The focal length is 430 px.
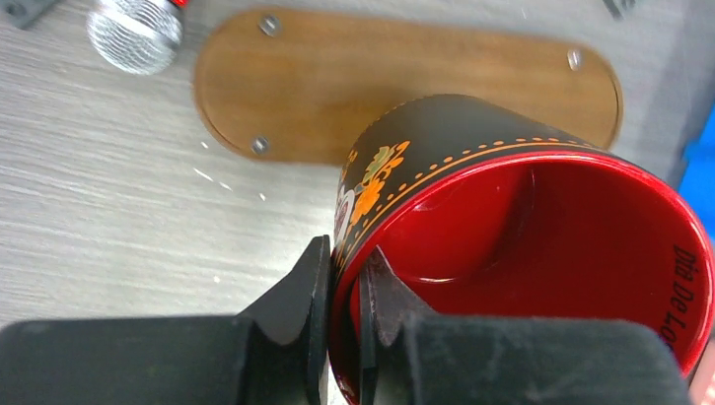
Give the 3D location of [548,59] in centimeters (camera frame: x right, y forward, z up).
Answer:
(13.7, 30.3, 10.2)

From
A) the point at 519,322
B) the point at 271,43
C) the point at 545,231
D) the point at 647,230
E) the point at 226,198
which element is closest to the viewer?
the point at 519,322

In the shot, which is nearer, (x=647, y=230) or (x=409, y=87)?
(x=647, y=230)

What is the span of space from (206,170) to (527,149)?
0.255 meters

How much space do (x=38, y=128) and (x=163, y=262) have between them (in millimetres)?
125

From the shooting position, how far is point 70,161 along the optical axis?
29.3cm

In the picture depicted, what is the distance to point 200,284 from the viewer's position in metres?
0.323

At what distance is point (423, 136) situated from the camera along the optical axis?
0.137 metres

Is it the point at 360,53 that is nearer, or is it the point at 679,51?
the point at 360,53

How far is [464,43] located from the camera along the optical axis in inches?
11.53

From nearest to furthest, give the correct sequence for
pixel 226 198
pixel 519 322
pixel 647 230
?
pixel 519 322 < pixel 647 230 < pixel 226 198

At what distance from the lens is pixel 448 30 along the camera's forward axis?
0.290 m

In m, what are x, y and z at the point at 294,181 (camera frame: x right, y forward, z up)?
(-0.047, 0.319, 0.016)

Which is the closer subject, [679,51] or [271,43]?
[271,43]

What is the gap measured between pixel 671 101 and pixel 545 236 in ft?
0.860

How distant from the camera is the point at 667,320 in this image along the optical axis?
0.125 metres

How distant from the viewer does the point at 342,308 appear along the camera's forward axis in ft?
0.376

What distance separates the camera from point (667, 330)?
126mm

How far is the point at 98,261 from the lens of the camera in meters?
0.309

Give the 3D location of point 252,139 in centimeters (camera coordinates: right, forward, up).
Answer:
(-7.1, 28.5, 4.3)

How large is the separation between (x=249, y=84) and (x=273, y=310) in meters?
0.226

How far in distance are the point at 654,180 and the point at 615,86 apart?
25.4cm

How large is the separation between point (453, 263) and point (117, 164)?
24.1cm
